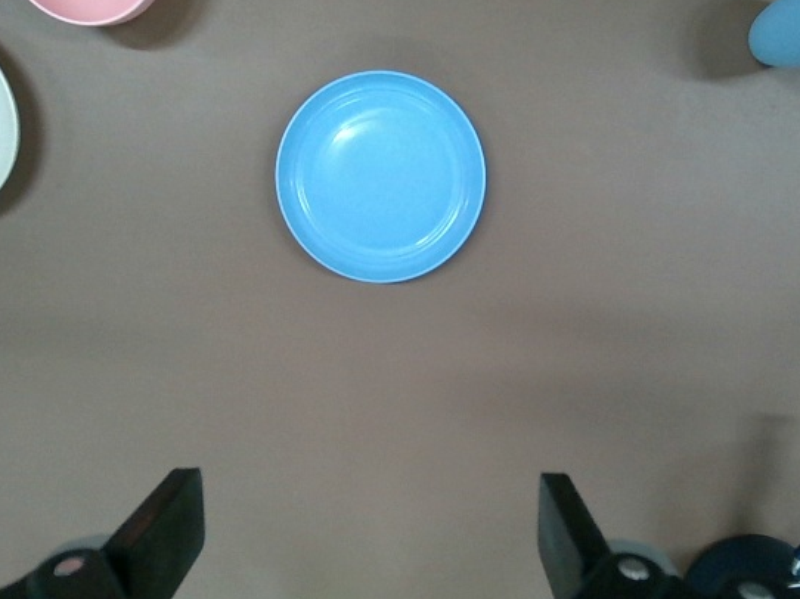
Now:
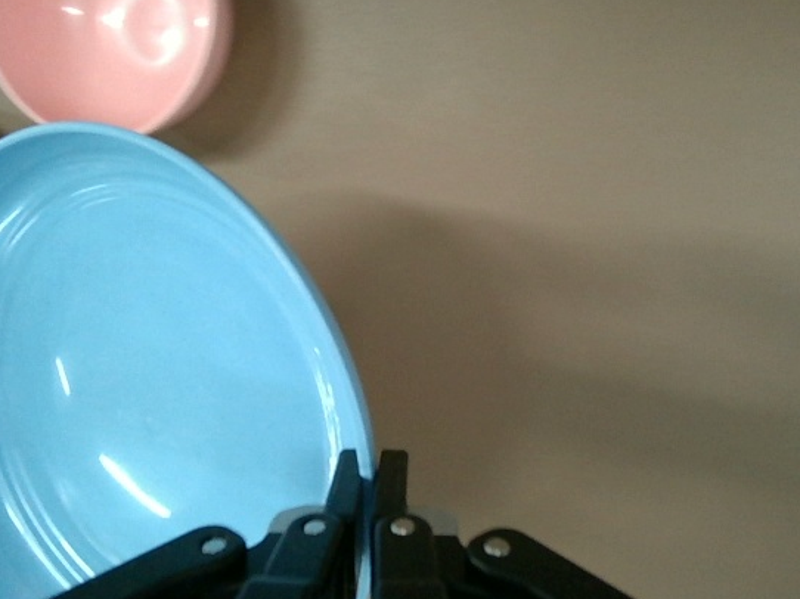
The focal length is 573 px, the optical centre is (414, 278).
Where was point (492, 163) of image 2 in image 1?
[330, 43]
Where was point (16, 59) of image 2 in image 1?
out of view
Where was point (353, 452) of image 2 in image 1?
on the gripper
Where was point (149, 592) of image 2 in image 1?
on the gripper
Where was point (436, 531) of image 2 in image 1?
on the gripper
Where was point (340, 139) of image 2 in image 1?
[238, 30]
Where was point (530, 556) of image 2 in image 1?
on the gripper
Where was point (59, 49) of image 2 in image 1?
out of view
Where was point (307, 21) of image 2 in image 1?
out of view
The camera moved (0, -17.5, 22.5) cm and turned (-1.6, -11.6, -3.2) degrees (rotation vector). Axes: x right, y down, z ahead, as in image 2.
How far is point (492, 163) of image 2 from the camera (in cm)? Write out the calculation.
Match in image 1: (330, 43)
Lens distortion: small
With the camera's turn undone = (330, 43) rotated by (1.6, 11.6, 3.2) degrees = (460, 25)
Shift in y = 25 - 163 = -138 px
Pixels from centre = 25 - 278 = -253 px
Depth = (focal length × move down - pixels from centre × move ahead) / shift = (573 × (-17.5) - (-253) × 22.5) / (-138) = (-10027.5 - (-5692.5)) / (-138) = -4335 / (-138) = 31.4 cm
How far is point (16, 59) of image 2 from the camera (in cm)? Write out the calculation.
Match in image 1: out of view, so can't triangulate
Depth ≈ 30.2 cm
